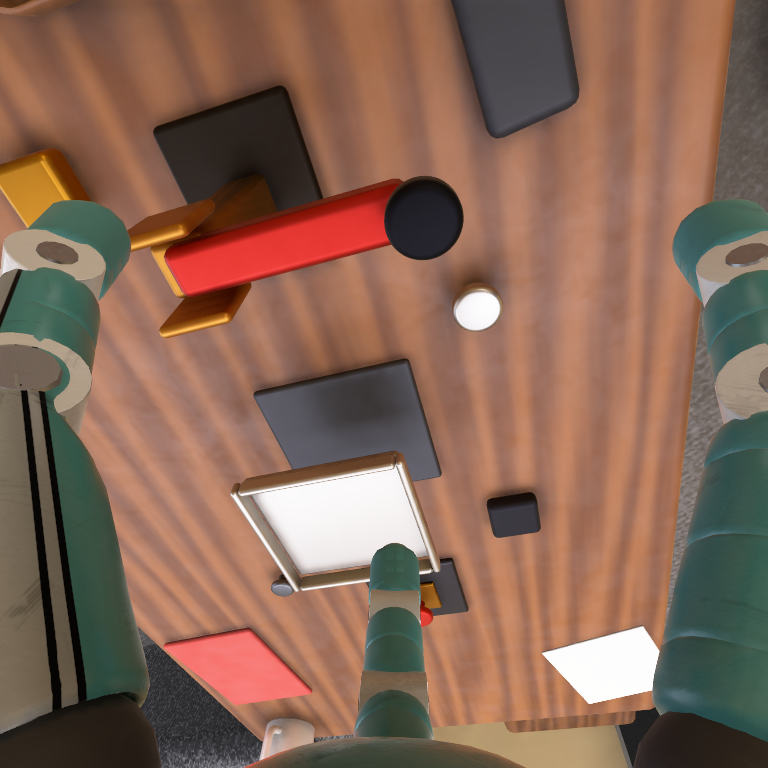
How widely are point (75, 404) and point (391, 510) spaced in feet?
0.99

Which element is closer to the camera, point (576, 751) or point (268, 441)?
point (268, 441)

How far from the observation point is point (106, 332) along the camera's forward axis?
0.39m

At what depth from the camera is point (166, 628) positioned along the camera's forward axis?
65.9cm

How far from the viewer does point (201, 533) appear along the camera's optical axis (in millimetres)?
537

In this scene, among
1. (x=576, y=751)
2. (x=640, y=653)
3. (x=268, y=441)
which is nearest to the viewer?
(x=268, y=441)

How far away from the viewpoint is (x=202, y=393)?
1.389 ft

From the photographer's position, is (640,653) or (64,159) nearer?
(64,159)

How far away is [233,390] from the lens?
0.42m

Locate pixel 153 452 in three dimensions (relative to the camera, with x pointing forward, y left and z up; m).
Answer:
(0.466, 0.224, -0.067)

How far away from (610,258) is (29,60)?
39.0cm

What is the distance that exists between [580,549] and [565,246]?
0.36 metres

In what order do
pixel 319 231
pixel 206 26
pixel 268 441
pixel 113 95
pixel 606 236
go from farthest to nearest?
1. pixel 268 441
2. pixel 606 236
3. pixel 113 95
4. pixel 206 26
5. pixel 319 231

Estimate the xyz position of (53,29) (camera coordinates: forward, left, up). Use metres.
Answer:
(0.274, 0.189, 0.203)

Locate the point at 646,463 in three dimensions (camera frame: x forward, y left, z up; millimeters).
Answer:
(460, -252, -76)

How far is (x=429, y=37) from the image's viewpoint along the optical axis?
273mm

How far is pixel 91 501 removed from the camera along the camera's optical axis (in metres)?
0.06

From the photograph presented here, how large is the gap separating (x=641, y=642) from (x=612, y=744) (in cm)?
200.5

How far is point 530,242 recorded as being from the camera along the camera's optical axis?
339mm

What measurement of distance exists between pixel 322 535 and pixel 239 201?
0.24m

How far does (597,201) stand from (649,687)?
74.9 cm

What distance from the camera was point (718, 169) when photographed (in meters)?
1.01

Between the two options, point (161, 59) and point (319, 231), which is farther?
point (161, 59)
